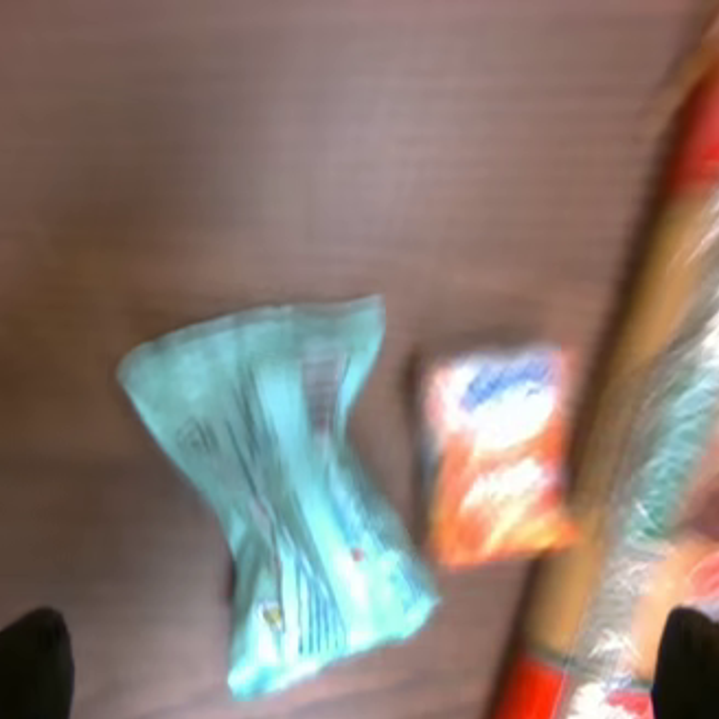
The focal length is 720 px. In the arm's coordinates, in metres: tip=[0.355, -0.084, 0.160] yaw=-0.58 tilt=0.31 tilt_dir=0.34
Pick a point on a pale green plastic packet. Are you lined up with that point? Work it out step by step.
Pale green plastic packet: pixel (246, 382)
Spot straight below the gripper: (266, 410)
Offset right in the image ≈ -0.005 m
Offset up in the image ≈ 0.008 m
Image right, in the arm's axes = (cos(yaw), sin(yaw)) = (cos(-0.58), sin(-0.58)) = (0.836, -0.548)
Image up, in the arm's axes = (-sin(yaw), cos(yaw)) = (0.548, 0.836)
Move = offset right · image right + offset up · image up = -0.005 · (0.836, -0.548) + 0.008 · (0.548, 0.836) = (0.000, 0.009) m
Target = tip + move = (0.355, -0.084) + (0.000, 0.009) = (0.355, -0.075) m
Distance to move = √(0.000² + 0.009²) = 0.009 m
Lined up (within 0.02 m)? 0.009 < 0.02, so yes
